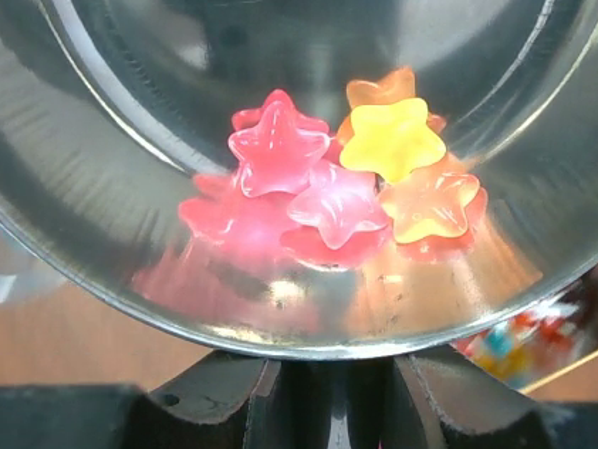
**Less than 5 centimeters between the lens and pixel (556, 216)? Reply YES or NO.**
NO.

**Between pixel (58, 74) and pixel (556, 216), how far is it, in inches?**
3.4 inches.

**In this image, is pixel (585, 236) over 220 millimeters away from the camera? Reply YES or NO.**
NO.

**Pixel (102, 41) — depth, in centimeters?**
10.0 centimeters.

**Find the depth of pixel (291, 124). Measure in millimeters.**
105 millimeters.

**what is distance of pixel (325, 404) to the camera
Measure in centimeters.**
10.1 centimeters.

